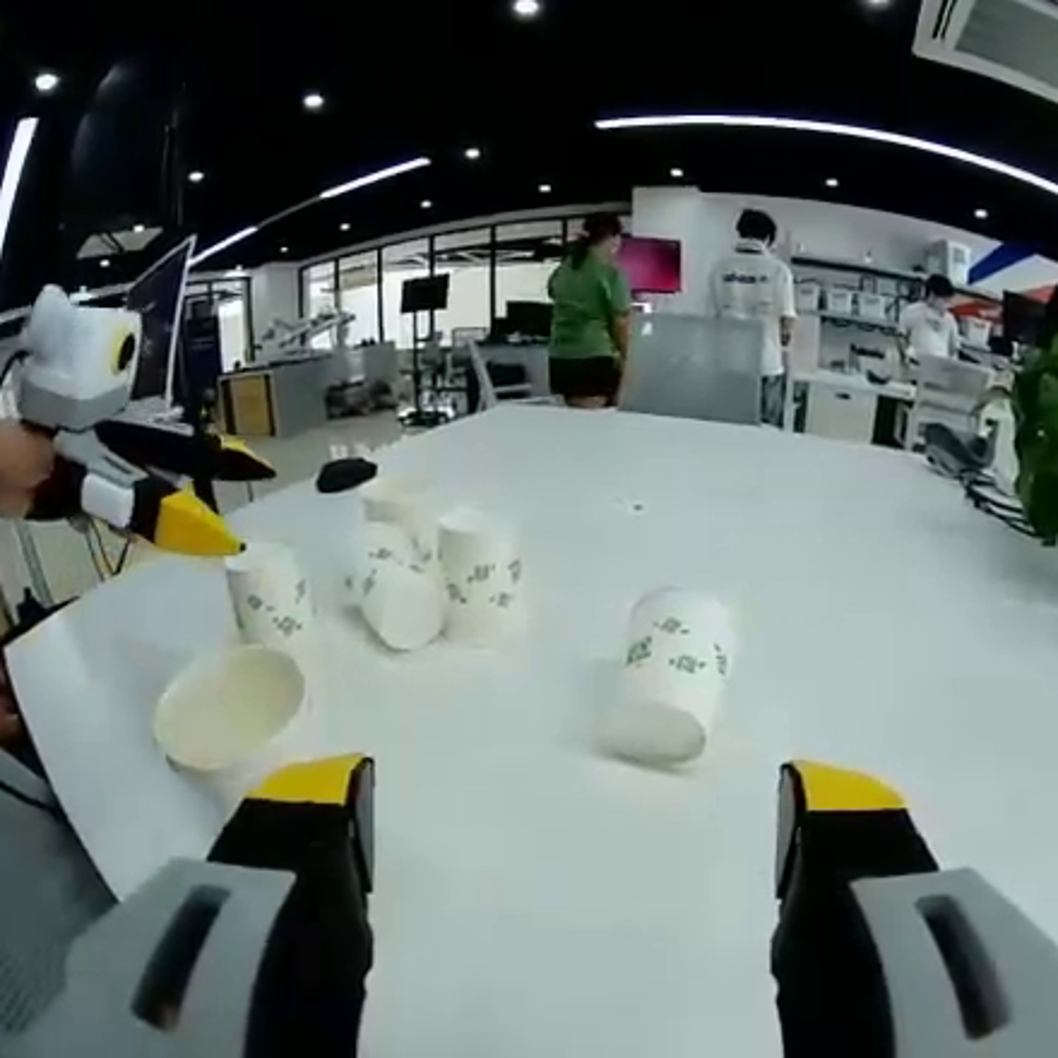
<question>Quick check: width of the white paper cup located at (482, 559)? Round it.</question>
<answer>I'd estimate 5 centimetres.</answer>
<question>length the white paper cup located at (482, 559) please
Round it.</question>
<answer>Approximately 10 centimetres.</answer>
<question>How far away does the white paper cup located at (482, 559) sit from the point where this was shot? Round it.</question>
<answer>Somewhere near 34 centimetres.</answer>
